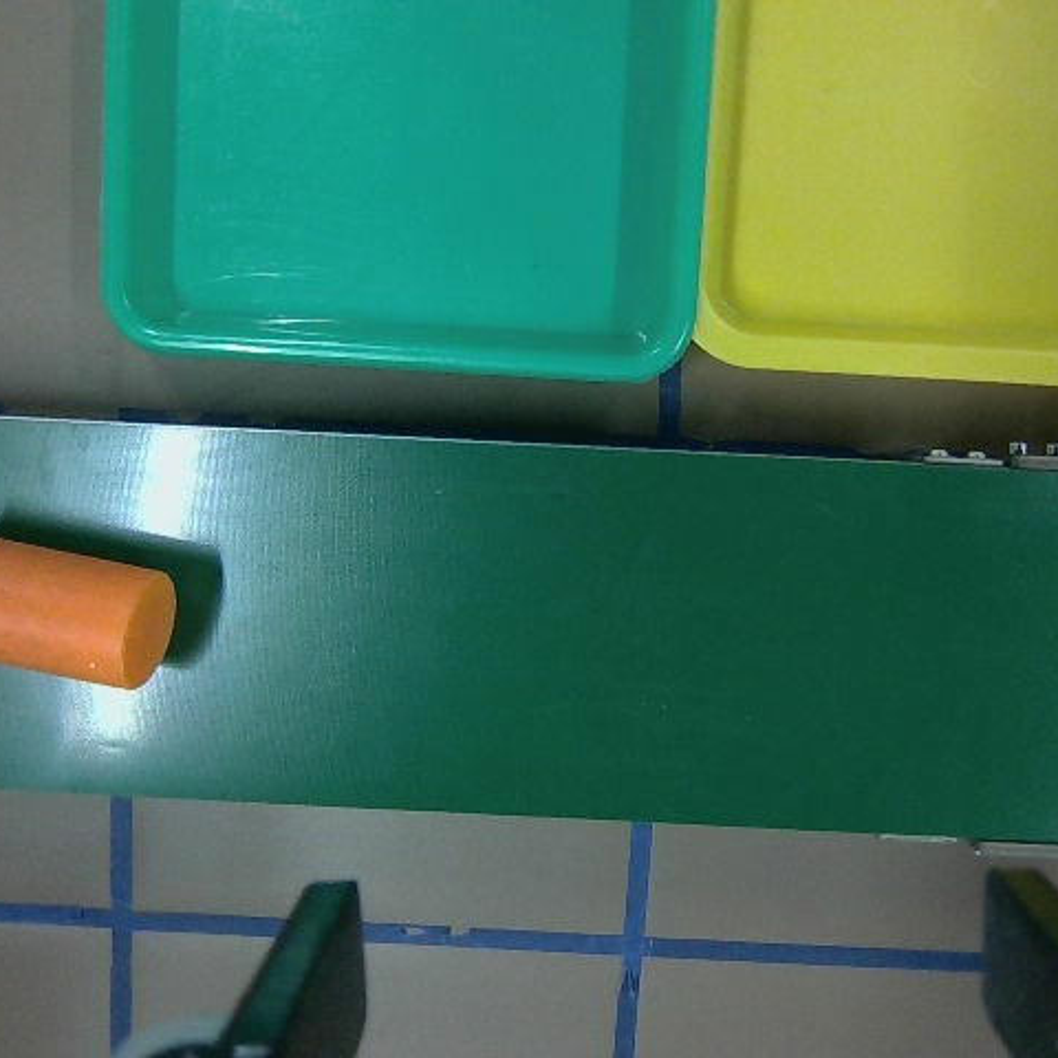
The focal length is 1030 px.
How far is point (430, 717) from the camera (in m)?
0.413
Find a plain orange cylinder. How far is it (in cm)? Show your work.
Position in the image: (89, 618)
Edge pixels: (27, 668), (51, 550)
Span in the image = sqrt((51 - 27)^2 + (668 - 550)^2) = 120 px
Physical span: about 4.5 cm
Distance = focal length * physical span / span in the image = 1030 * 4.5 / 120 = 38.6 cm
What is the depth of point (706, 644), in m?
0.409
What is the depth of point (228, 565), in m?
0.408
